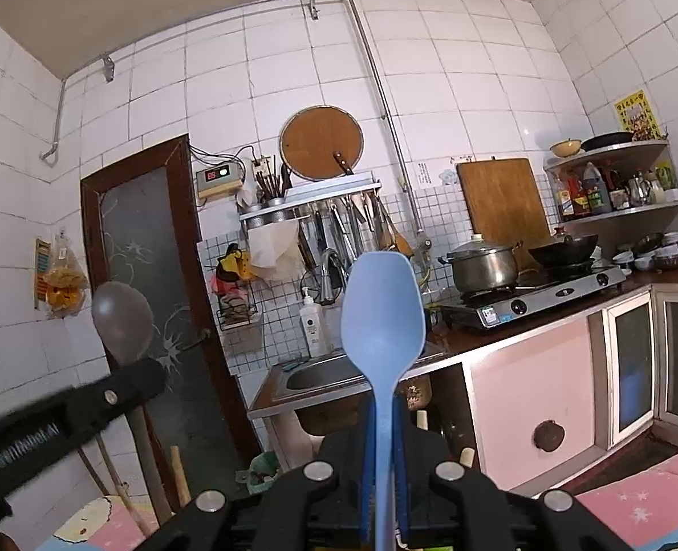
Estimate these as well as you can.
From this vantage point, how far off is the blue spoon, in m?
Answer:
0.14 meters
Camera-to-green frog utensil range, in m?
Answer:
green frog utensil not found
